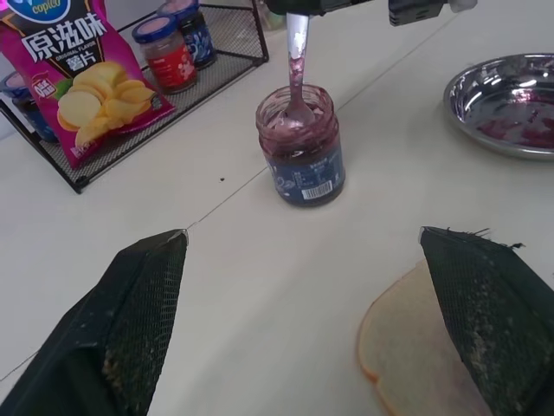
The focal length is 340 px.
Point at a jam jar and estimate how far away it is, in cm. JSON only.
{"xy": [303, 155], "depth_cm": 23.8}
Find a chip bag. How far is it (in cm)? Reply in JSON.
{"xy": [80, 69], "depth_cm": 33.8}
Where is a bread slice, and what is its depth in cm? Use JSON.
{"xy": [409, 355], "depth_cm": 18.2}
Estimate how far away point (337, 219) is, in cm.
26.5
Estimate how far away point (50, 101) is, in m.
0.340
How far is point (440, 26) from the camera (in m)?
0.442
